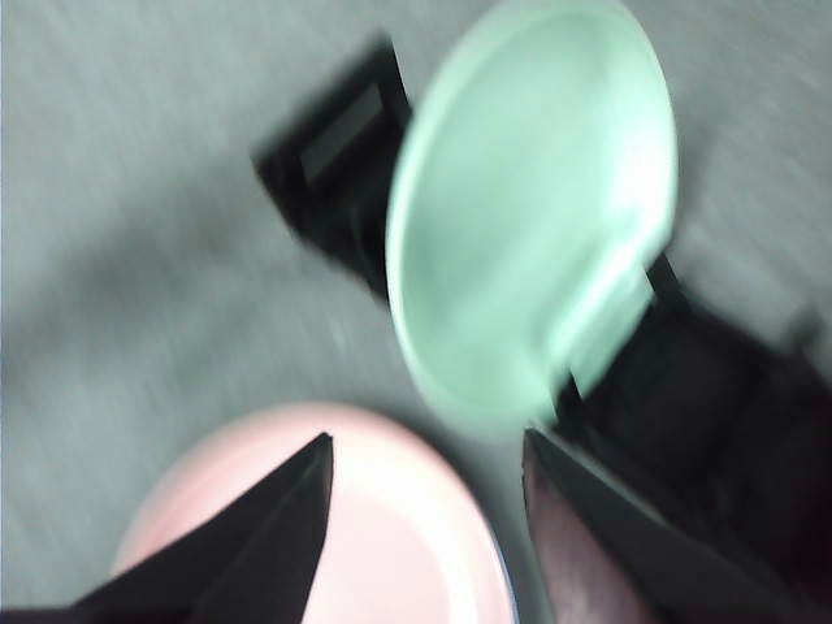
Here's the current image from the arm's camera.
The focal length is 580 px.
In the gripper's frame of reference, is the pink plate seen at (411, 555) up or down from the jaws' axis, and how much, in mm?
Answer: Move the gripper 168 millimetres down.
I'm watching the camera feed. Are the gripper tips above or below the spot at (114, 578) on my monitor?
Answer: In the 2D image, the gripper tips are above the spot at (114, 578).
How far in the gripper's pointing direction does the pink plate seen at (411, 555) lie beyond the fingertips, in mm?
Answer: The pink plate seen at (411, 555): 145 millimetres.
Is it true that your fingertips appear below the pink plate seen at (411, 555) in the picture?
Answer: No.
